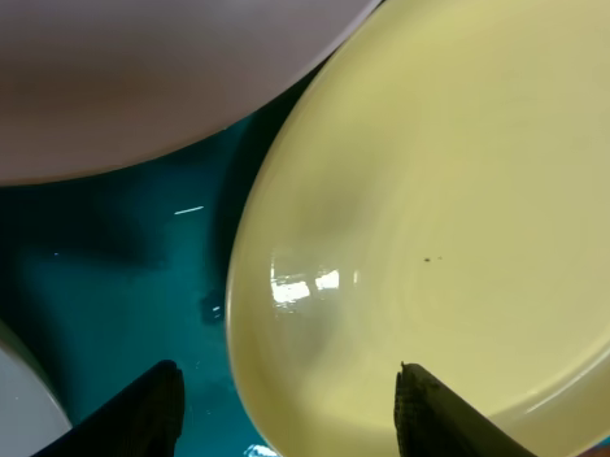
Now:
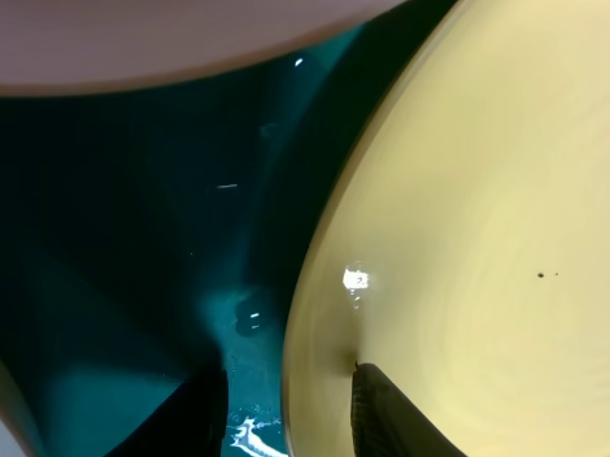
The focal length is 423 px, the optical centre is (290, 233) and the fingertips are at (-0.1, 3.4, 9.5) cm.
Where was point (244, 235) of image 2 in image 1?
[200, 246]
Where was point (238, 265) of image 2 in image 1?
[198, 270]
